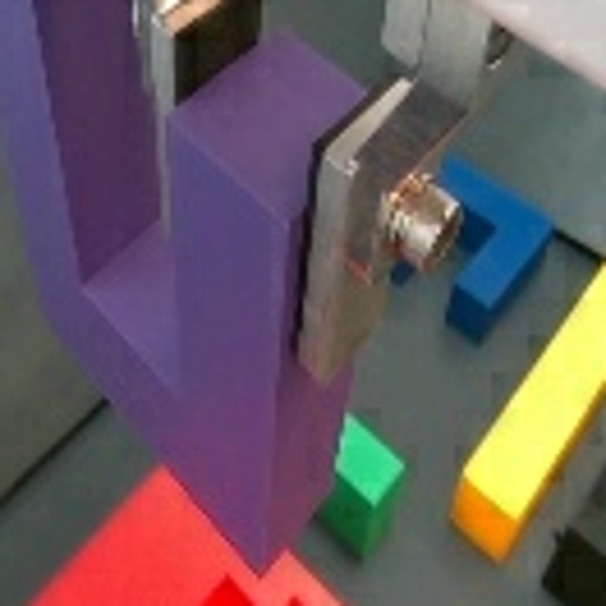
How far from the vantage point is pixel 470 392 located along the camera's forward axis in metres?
0.52

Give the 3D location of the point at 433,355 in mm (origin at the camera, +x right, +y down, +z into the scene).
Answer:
(94, 30, 540)

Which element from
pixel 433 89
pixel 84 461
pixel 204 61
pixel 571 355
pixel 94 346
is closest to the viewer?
pixel 433 89

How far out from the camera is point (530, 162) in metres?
0.64

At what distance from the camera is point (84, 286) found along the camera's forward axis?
0.641 ft

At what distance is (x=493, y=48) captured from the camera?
105mm

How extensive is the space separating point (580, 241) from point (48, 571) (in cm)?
45.3

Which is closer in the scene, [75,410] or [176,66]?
[176,66]

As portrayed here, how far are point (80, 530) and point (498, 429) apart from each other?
0.26 metres

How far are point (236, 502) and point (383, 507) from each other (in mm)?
259

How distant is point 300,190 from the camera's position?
0.407 feet

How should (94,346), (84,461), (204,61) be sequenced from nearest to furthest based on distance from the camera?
(204,61) < (94,346) < (84,461)

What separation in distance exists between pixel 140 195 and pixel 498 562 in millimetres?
328

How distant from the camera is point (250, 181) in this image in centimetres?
12.4

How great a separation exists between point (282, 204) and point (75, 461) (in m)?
0.38

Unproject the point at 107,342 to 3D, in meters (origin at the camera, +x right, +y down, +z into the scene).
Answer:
(-0.055, 0.008, 0.197)

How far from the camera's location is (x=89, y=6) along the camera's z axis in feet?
0.53

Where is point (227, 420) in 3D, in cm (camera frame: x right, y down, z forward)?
(-1.8, 2.0, 16.5)

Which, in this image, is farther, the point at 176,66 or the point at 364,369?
the point at 364,369

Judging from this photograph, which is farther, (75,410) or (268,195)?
(75,410)

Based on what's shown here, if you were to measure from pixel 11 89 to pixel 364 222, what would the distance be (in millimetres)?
102

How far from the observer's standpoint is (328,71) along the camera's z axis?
14.2cm

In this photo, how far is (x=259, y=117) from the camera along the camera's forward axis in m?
0.13
